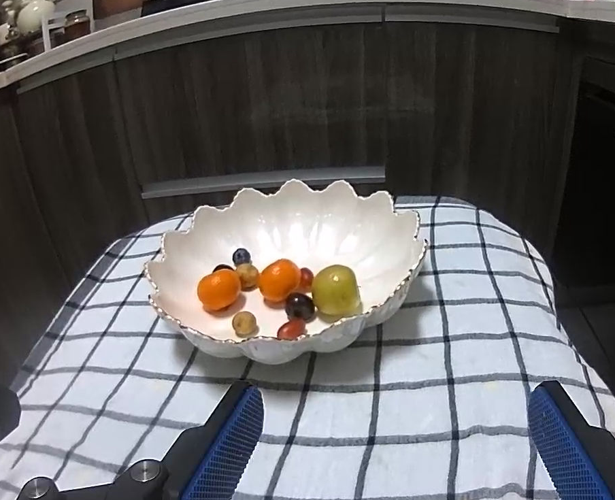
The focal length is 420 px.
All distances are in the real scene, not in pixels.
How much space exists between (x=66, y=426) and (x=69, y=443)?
2.1cm

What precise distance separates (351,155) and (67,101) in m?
0.711

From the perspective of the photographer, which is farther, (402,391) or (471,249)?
(471,249)

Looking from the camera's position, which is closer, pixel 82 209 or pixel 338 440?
pixel 338 440

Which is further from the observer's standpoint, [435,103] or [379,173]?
[379,173]

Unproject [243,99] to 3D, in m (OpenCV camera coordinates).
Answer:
(-0.143, -0.309, 0.830)

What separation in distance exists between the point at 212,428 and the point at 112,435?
0.942ft

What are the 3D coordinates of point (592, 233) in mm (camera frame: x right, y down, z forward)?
(548, -38, 679)

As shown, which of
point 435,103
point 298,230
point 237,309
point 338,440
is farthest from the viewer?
point 435,103

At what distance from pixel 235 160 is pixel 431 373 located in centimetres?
70.2

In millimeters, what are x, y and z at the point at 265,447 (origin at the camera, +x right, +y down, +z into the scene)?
(-37, 146, 291)

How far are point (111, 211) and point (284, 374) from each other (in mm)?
849

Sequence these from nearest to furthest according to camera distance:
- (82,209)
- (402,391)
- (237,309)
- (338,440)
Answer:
(338,440)
(402,391)
(237,309)
(82,209)

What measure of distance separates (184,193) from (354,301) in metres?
0.692

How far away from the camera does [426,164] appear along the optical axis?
2.801 ft

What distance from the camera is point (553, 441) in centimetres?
8.2

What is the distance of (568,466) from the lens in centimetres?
7.2

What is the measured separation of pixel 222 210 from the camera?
517 millimetres

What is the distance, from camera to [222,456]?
87mm

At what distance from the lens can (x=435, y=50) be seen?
2.373 ft

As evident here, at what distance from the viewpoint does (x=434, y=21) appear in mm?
693

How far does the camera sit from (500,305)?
38.1cm

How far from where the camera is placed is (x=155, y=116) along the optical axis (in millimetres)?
870
